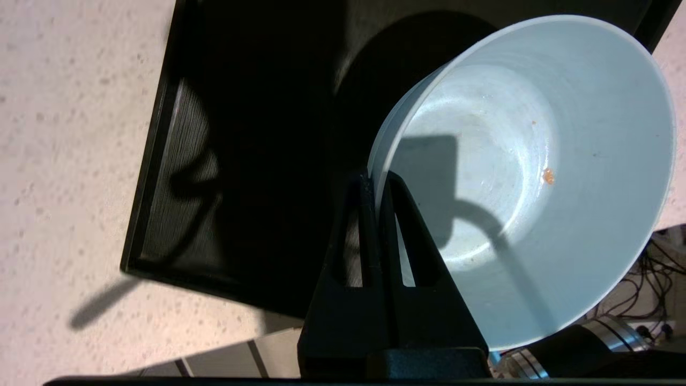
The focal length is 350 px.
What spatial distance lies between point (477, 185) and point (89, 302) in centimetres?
25.7

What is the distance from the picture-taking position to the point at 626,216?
14.0cm

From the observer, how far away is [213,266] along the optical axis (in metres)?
0.224

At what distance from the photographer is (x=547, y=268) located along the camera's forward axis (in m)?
0.158

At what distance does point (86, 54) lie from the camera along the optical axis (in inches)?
7.56

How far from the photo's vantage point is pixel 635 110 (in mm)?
129

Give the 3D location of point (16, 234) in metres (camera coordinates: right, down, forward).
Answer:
(-0.203, 0.021, 0.218)

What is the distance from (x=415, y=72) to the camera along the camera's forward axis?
0.198m

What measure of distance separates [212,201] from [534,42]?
0.598 ft

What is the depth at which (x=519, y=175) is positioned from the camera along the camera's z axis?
173mm

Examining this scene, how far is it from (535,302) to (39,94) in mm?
278

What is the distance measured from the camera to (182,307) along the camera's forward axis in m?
0.242

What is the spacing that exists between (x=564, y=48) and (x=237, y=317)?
9.42 inches

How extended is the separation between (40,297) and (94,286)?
0.035 m

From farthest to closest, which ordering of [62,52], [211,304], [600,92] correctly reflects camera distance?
1. [211,304]
2. [62,52]
3. [600,92]

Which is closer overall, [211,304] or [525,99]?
[525,99]

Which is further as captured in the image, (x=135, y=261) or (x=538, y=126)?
(x=135, y=261)

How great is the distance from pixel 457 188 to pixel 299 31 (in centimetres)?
11.9

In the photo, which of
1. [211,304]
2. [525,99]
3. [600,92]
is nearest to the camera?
[600,92]

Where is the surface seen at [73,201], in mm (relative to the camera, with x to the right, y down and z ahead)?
(-166, 1, 215)

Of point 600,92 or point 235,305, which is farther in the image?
point 235,305

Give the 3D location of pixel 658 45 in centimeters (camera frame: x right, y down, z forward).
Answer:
(19.9, -9.7, 21.8)

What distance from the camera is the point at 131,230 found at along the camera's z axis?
0.660ft
